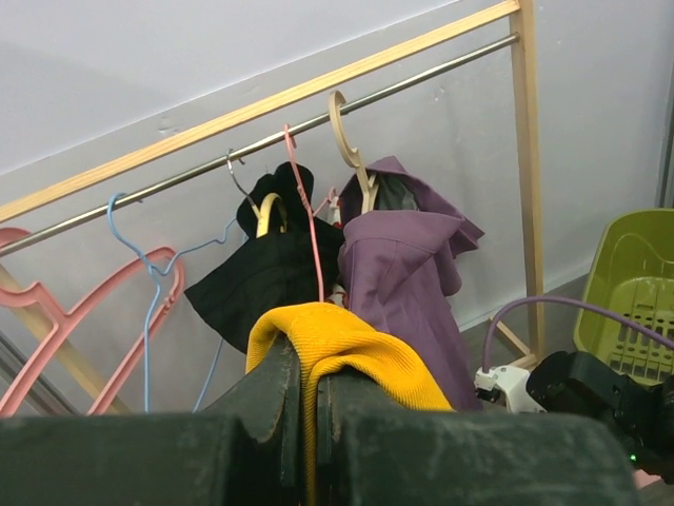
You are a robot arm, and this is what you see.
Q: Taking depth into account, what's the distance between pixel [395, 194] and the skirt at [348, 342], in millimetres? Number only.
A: 457
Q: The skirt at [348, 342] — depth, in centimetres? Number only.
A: 10.7
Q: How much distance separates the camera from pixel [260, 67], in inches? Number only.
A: 24.2
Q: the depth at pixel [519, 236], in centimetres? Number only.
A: 89.1
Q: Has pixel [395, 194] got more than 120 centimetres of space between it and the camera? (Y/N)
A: N
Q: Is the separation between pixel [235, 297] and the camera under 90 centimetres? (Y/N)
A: Y
